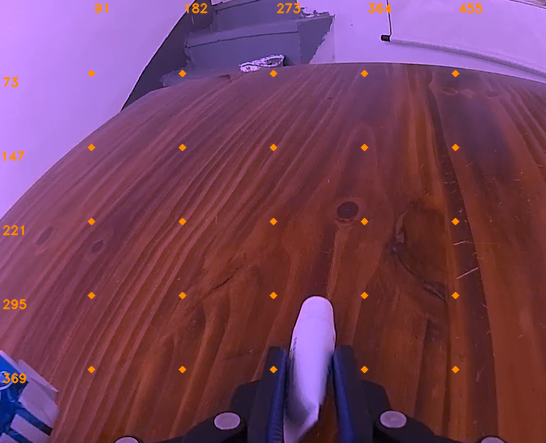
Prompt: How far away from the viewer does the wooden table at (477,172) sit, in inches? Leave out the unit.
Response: 9.0

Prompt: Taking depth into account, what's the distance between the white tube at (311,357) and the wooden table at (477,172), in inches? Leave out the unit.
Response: 8.2

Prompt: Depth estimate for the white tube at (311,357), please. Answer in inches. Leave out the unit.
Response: 4.4

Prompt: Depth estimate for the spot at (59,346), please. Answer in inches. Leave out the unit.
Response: 7.2

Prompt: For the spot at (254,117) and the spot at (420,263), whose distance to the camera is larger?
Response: spot at (254,117)

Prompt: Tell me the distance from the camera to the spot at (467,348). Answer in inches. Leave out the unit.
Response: 5.0

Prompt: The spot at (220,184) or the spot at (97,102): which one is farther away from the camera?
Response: spot at (97,102)

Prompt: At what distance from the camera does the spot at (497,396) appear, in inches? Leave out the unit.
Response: 4.1

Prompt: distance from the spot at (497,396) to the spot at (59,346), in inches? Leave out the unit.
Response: 10.1

